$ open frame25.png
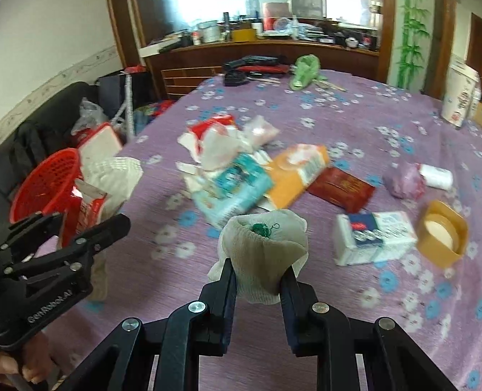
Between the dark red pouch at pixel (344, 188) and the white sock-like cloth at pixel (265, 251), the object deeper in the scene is the dark red pouch.
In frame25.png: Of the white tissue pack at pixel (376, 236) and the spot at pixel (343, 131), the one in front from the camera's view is the white tissue pack at pixel (376, 236).
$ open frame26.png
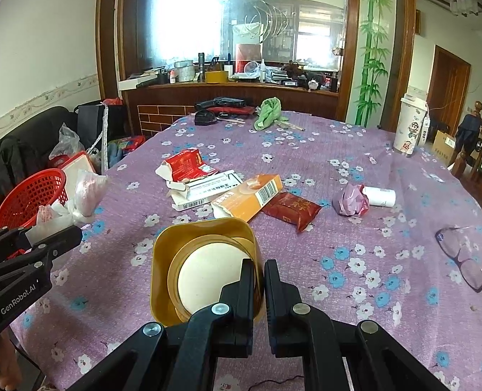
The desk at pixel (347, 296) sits 19.8 centimeters from the camera.
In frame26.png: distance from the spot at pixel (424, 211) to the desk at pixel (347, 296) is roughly 26.0 centimeters
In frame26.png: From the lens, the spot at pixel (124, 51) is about 99.4 centimeters away.
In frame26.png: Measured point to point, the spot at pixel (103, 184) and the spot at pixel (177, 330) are 14.7 centimeters apart.
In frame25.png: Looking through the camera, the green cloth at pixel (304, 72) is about 49.9 centimeters away.
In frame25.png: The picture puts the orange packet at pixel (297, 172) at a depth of 23.3 centimeters.
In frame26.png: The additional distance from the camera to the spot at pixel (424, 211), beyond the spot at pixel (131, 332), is 13.5 centimeters.
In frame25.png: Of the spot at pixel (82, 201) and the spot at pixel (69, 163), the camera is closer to the spot at pixel (82, 201).
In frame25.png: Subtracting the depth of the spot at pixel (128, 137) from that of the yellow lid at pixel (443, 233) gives -71.5 centimeters.
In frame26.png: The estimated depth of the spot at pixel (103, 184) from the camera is 16.2 centimeters.
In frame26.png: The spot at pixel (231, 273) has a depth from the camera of 11.8 centimeters.
